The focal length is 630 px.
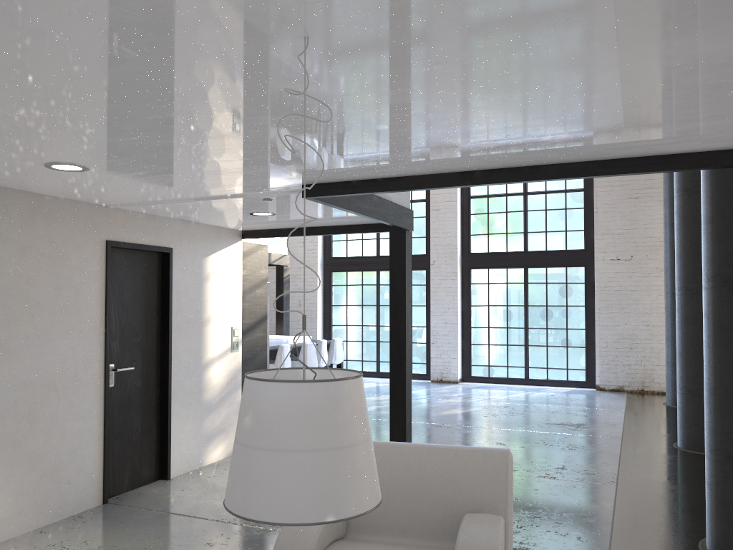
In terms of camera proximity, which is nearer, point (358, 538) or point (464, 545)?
point (464, 545)

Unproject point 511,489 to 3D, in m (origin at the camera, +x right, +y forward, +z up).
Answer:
(0.71, 3.12, -1.00)

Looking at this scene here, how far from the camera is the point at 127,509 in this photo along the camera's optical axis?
4714mm

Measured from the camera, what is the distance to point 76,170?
3.58m

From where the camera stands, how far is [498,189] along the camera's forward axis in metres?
12.2

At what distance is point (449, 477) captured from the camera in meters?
3.18

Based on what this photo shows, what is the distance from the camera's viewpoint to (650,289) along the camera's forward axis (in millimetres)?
10848

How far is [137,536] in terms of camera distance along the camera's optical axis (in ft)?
13.7

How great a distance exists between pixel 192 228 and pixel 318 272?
24.8 ft

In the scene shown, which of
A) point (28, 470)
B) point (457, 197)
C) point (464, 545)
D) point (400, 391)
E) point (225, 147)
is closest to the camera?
point (464, 545)

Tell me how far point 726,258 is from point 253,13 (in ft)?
10.8

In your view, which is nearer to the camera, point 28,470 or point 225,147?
point 225,147

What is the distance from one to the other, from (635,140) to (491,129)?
0.72m

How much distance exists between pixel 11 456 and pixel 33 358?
0.64 meters

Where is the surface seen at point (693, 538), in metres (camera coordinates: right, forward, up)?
(2.12, 4.13, -1.65)

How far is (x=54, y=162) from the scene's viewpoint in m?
3.39

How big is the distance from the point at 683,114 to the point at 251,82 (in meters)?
1.70

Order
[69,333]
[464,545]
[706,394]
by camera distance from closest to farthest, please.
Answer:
[464,545] < [706,394] < [69,333]

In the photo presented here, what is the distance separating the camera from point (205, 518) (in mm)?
4526

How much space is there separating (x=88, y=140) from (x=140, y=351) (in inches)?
108

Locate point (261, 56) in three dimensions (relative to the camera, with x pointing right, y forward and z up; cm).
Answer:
(-32, 194, 70)

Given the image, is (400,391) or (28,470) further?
(400,391)

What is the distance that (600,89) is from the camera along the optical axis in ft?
7.35
